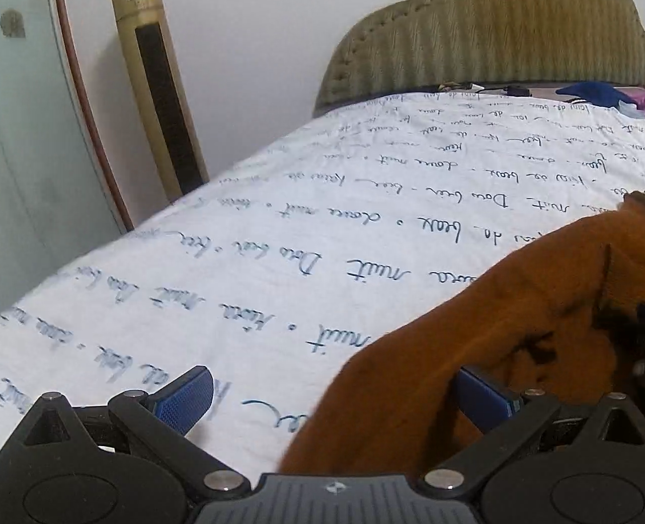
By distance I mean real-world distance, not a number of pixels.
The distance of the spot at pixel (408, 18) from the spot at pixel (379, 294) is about one hundred eighteen centimetres.
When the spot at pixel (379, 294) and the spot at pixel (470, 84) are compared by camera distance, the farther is the spot at pixel (470, 84).
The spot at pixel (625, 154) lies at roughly forty centimetres from the camera.
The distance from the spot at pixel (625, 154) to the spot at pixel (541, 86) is one hundred one centimetres.
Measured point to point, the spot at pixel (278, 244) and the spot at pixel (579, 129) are fifty-four centimetres apart.
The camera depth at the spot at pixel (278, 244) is thirty-one centimetres.
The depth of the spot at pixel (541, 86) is one hundred sixteen centimetres.
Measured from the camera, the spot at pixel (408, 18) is one hundred four centimetres away.
